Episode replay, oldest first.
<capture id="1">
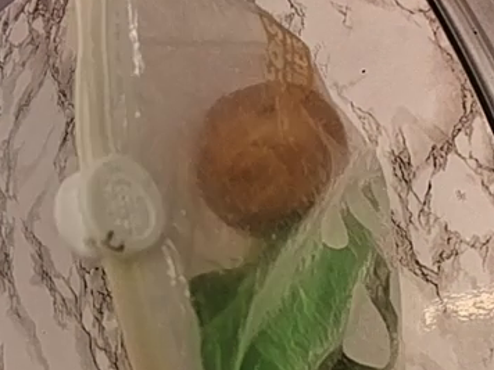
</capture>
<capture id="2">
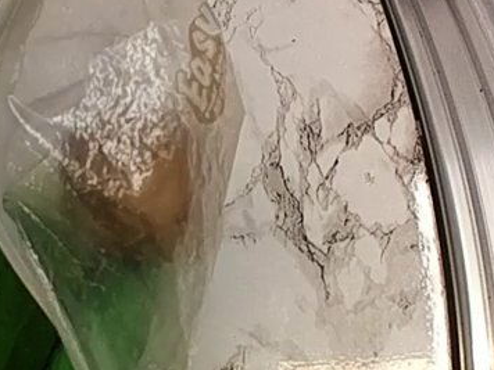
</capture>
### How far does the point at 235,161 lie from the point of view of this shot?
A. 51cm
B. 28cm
B

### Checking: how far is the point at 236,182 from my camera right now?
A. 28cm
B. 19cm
A

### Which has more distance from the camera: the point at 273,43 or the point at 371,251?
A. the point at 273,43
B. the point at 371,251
A

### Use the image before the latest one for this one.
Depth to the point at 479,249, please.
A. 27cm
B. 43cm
A

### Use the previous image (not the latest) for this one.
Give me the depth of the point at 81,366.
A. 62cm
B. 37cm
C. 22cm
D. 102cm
B

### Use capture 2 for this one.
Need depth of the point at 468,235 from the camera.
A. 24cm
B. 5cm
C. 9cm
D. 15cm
A

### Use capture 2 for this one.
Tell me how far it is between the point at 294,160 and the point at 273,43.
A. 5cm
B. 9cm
B

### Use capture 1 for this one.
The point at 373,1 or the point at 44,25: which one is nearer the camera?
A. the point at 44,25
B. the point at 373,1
B

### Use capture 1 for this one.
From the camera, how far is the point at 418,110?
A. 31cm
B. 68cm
A

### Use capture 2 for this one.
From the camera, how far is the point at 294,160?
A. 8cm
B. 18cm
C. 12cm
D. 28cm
D

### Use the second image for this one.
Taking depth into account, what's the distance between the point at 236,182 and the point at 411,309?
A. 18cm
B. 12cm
B

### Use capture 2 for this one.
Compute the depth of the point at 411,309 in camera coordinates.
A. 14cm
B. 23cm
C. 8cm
B

